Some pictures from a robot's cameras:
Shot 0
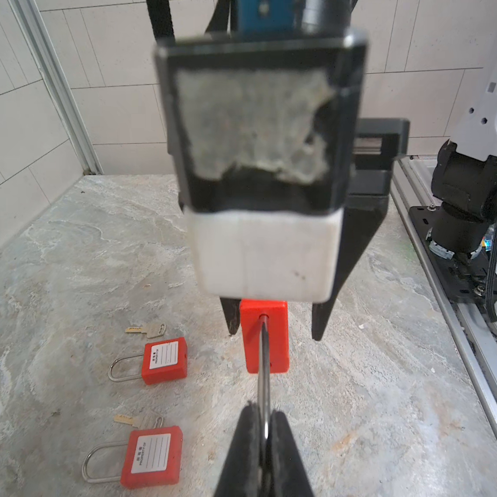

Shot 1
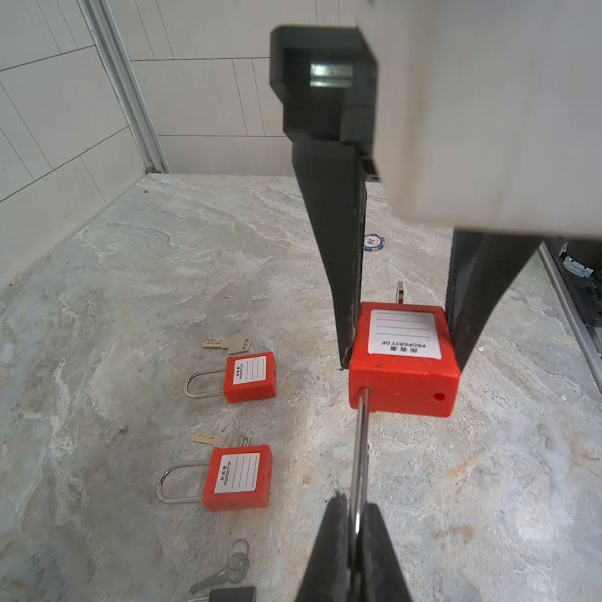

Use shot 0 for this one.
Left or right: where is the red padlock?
left
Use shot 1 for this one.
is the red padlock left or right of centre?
right
